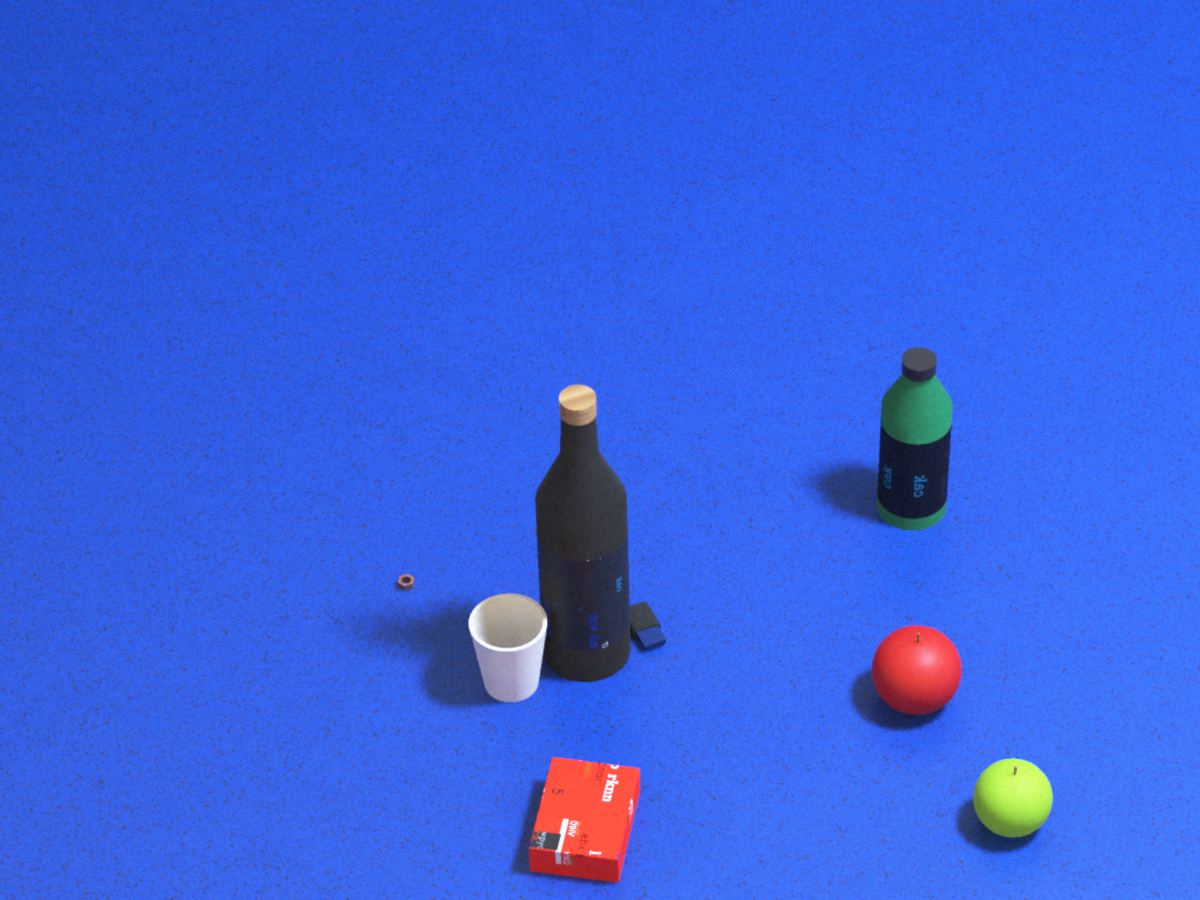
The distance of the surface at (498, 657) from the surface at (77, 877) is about 1.3 feet.
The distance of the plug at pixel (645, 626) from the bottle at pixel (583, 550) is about 0.5 feet.
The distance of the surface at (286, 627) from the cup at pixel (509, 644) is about 0.7 feet.
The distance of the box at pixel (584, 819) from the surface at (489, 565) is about 1.1 feet.
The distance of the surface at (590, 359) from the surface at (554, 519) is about 1.4 feet.
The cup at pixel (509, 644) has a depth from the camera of 10.6 feet.
